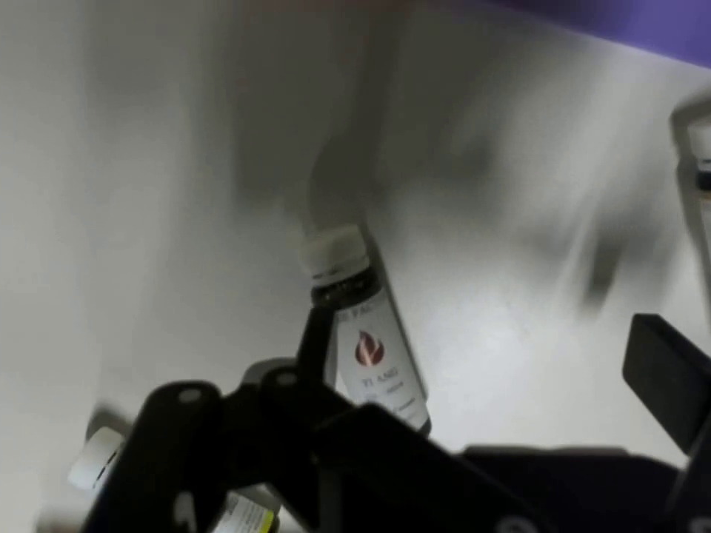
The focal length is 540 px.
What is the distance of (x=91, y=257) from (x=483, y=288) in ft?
0.46

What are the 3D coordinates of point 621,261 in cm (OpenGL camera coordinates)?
(9.1, 0.2, -18.1)

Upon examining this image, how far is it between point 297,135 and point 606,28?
0.10 metres

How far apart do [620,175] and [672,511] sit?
128 millimetres

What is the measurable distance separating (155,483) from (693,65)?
0.598 ft

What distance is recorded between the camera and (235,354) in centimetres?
20.5

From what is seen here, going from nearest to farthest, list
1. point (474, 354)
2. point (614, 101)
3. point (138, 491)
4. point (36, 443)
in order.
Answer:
point (138, 491), point (614, 101), point (474, 354), point (36, 443)

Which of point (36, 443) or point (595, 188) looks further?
point (36, 443)

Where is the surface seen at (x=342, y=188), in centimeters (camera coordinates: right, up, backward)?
(-0.4, 2.6, -18.3)

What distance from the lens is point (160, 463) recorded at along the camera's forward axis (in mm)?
90

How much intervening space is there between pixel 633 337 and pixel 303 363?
0.10 meters

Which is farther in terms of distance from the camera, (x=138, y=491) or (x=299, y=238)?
(x=299, y=238)

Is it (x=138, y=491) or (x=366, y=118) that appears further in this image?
(x=366, y=118)

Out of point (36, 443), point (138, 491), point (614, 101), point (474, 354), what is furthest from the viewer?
point (36, 443)

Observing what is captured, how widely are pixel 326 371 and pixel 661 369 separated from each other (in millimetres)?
87

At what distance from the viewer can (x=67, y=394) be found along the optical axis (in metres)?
0.22

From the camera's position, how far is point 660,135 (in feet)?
0.55

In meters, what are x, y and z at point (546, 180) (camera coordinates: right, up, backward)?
(0.063, 0.028, -0.176)

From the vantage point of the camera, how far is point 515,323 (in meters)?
0.19

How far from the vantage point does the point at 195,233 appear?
19.3 centimetres

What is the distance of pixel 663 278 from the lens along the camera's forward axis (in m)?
0.18

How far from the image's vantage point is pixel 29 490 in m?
0.23

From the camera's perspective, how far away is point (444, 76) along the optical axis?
0.17 meters
